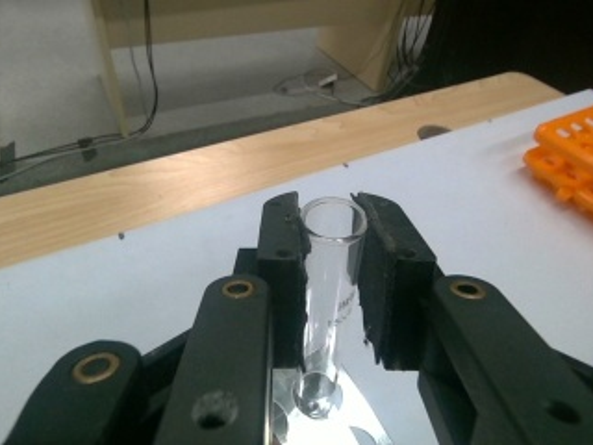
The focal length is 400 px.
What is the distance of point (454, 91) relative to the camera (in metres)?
0.538

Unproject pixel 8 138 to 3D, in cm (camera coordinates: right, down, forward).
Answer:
(-107.3, -31.4, 146.0)

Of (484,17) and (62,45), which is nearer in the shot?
(484,17)

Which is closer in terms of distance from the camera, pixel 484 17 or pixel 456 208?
pixel 456 208

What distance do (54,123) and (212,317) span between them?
179.8 cm

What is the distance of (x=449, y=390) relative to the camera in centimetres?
7.2

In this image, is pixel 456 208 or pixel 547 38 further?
pixel 547 38

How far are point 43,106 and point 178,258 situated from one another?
5.672ft

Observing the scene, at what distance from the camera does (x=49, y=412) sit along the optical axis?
0.049 meters

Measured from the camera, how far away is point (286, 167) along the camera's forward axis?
1.278 ft

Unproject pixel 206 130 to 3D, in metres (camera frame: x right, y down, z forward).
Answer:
(-0.352, -0.359, 1.565)

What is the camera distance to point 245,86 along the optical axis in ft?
5.992

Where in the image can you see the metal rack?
(321, 427)

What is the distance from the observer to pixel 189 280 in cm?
26.5

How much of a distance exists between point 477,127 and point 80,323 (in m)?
0.416

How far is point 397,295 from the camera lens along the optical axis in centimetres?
8.0

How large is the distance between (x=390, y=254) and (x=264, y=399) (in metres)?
0.042

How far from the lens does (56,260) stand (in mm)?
266
